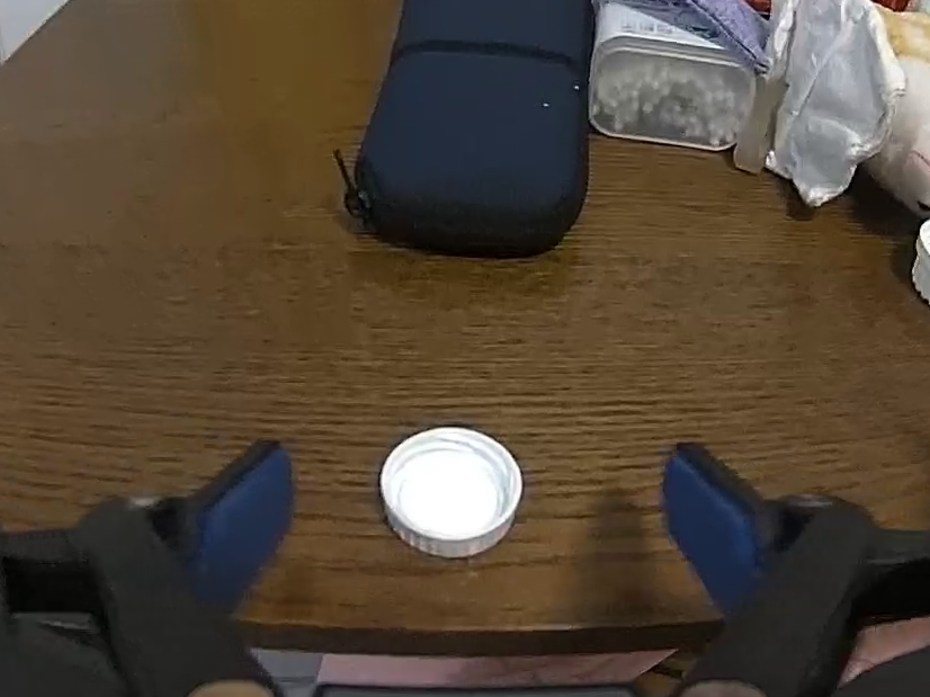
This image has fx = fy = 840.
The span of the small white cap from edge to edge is 1.2 inches.
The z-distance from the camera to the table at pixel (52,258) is 9.4 inches.
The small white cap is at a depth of 6.8 inches.
